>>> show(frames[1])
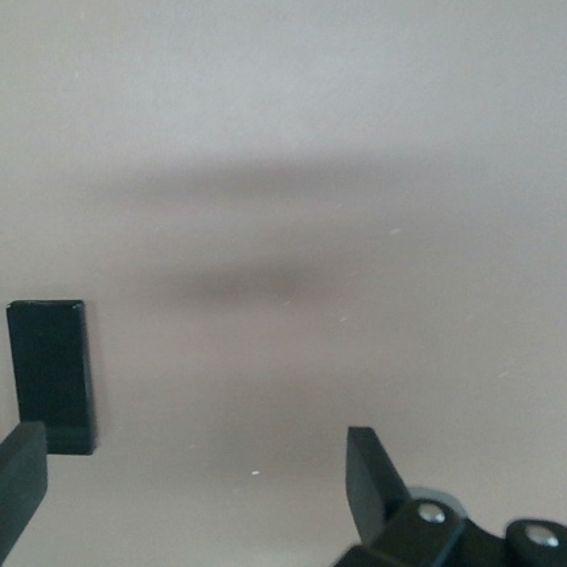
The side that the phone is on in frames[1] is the left.
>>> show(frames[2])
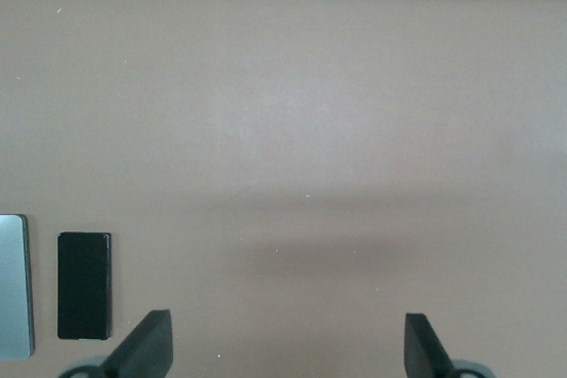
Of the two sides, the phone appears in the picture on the left.
